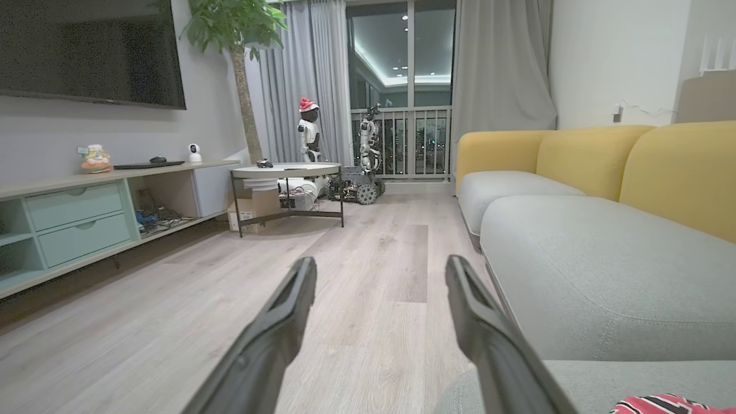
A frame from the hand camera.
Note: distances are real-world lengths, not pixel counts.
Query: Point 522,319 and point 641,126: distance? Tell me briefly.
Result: Around 4.1 feet, point to point.
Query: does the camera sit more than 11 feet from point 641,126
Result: Nope.
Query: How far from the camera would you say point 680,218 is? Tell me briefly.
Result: Approximately 3.5 feet.
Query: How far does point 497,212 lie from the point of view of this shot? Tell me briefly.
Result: Roughly 4.6 feet from the viewpoint.
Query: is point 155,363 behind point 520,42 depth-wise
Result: Nope.
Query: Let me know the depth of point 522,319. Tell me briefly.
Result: Its depth is about 2.9 feet.
